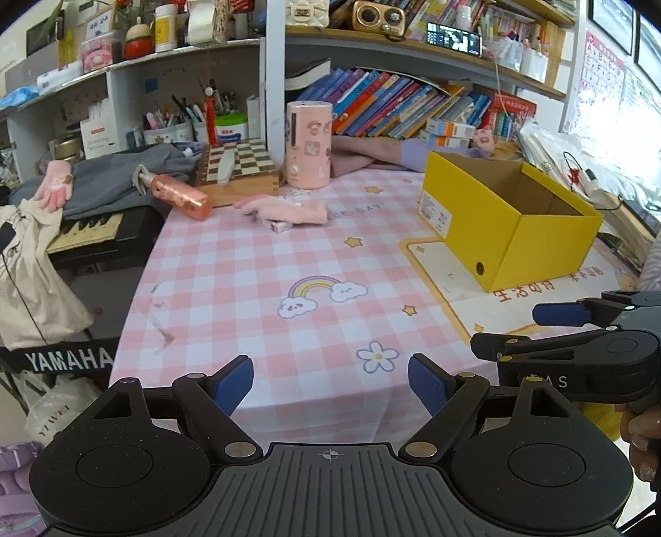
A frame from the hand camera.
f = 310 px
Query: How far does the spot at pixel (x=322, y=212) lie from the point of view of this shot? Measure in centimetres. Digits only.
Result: 43.3
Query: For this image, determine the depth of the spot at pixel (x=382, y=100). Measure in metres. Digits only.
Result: 0.691
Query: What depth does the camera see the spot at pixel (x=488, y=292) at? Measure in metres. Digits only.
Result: 0.359
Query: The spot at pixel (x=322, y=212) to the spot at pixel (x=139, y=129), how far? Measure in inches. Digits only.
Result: 25.4
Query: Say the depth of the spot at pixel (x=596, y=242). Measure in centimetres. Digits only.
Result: 52.1
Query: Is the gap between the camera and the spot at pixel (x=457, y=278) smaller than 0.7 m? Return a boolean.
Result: true
